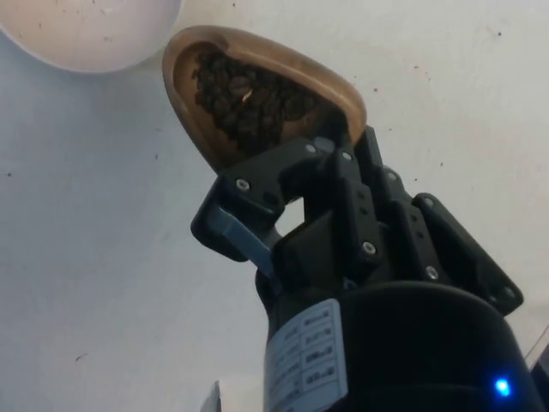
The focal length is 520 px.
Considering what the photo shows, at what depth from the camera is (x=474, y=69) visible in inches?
17.39

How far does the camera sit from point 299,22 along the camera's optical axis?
395 millimetres

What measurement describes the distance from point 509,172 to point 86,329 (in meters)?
0.45

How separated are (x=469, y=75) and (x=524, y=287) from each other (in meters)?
0.29

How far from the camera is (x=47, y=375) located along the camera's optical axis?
0.56 meters

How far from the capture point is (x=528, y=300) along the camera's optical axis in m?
0.62

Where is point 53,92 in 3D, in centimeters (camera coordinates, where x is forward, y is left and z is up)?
(39.3, 16.6, 9.2)

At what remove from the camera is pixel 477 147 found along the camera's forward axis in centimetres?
48.7

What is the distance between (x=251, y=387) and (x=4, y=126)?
397mm

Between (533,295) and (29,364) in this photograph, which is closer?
(29,364)

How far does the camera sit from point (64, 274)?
488 mm

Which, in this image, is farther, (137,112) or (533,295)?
(533,295)

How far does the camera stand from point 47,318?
514 mm

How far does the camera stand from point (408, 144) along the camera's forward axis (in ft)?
1.55

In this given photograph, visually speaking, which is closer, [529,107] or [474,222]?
[529,107]

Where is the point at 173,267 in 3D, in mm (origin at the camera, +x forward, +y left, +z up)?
(506, 100, -50)

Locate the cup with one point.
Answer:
(257, 93)

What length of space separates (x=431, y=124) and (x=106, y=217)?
29.9 centimetres
